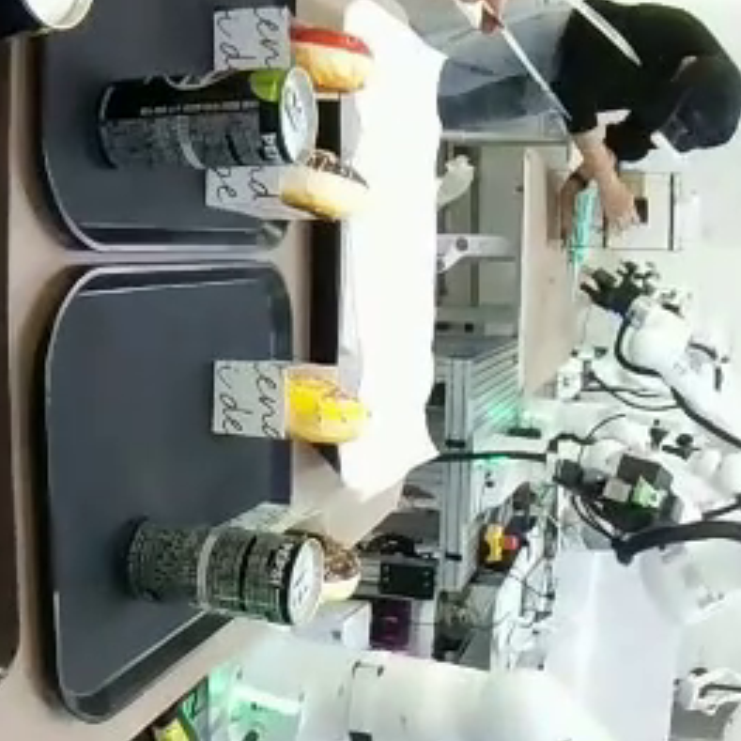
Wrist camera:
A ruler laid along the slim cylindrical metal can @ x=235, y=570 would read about 116 millimetres.
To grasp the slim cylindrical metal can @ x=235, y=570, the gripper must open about 50 millimetres.
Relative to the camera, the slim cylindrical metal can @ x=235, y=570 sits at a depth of 570 millimetres.
